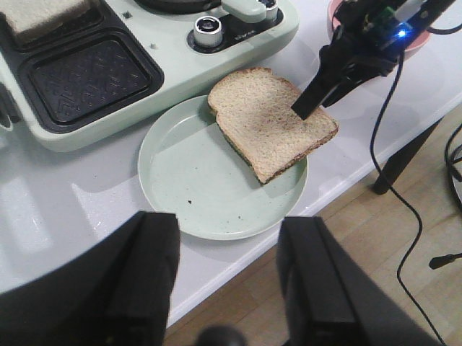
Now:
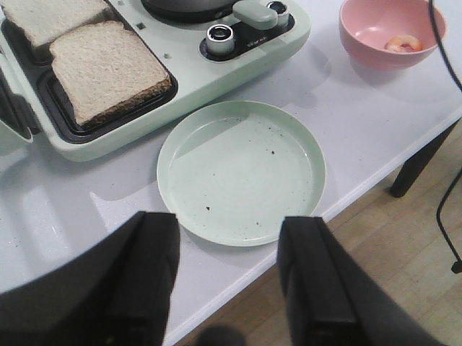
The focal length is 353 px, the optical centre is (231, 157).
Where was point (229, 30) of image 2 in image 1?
[217, 22]
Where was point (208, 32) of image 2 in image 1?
[196, 24]
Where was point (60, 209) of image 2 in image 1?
[40, 200]
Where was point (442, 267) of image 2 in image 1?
[420, 262]
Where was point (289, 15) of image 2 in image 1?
[277, 9]
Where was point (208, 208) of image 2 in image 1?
[190, 202]
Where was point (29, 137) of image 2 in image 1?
[8, 125]
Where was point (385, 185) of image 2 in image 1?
[368, 182]
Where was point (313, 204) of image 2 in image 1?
[295, 198]
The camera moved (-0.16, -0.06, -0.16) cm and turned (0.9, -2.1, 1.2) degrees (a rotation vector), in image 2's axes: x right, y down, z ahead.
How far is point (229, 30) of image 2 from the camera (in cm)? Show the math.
Same point in image 1: (217, 22)
Lens distortion: small
Corrected for the turn = (217, 22) rotated by (-0.9, 2.1, -1.2) degrees = (227, 29)
Shift in x = 227 - 229 = -2 px, too small to triangulate
Estimated depth ≈ 41.6 cm
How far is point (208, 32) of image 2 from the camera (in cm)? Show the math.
Same point in image 1: (196, 24)
Lens distortion: small
Corrected for the turn = (196, 24) rotated by (-0.9, 2.1, -1.2) degrees = (206, 31)
Shift in x = 206 - 208 = -2 px, too small to triangulate
Estimated depth ≈ 41.3 cm
